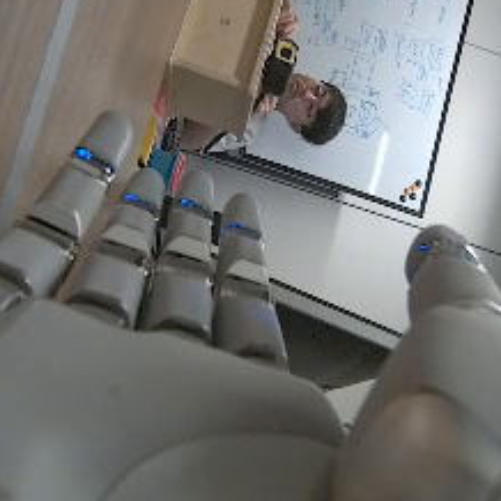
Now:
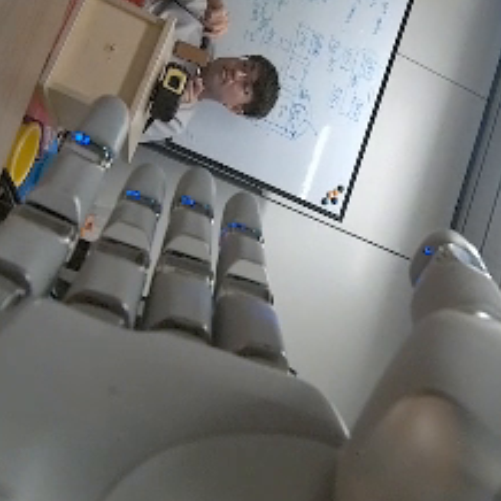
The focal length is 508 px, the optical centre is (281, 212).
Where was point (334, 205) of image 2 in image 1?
[414, 202]
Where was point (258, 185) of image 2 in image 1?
[333, 186]
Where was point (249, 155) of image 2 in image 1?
[321, 157]
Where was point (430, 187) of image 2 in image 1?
out of view
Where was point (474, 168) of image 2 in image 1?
out of view
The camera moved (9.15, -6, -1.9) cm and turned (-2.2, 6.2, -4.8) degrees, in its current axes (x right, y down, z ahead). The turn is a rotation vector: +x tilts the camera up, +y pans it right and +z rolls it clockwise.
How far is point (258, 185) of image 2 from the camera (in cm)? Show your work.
In image 1: (333, 186)
Lens distortion: small
Without the rotation = (333, 186) rotated by (2.2, -6.2, 4.8) degrees = (281, 169)
Parallax in x = 281 - 258 = 23 px
Pixels from centre = 281 - 281 = 0 px
Depth = (focal length * move right - pixels from centre * move ahead) / parallax = (508 * 9.15 - 0 * (-1.9)) / 23 = (4648.2 - 0) / 23 = 4648.2 / 23 = 202.1 cm
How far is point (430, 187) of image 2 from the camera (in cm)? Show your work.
In image 1: out of view, so can't triangulate
Estimated depth: about 246.7 cm
